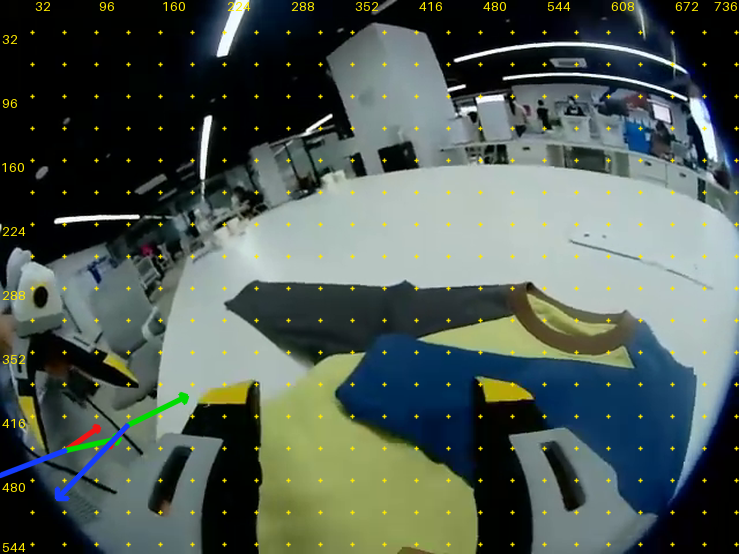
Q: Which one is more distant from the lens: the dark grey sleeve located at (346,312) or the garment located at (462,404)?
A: The dark grey sleeve.
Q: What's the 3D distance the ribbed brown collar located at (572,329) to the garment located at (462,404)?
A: 5 inches.
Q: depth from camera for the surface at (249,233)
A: 40 inches.
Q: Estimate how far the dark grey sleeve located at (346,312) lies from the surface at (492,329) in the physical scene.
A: 6 inches.
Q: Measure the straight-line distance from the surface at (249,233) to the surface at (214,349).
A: 32 inches.
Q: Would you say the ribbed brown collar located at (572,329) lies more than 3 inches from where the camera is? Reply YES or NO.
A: YES.
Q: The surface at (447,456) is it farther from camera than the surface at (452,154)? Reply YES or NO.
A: NO.
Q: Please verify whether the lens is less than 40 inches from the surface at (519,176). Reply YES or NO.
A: YES.
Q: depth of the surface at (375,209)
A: 26 inches.
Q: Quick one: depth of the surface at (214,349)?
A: 12 inches.
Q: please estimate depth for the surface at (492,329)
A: 8 inches.
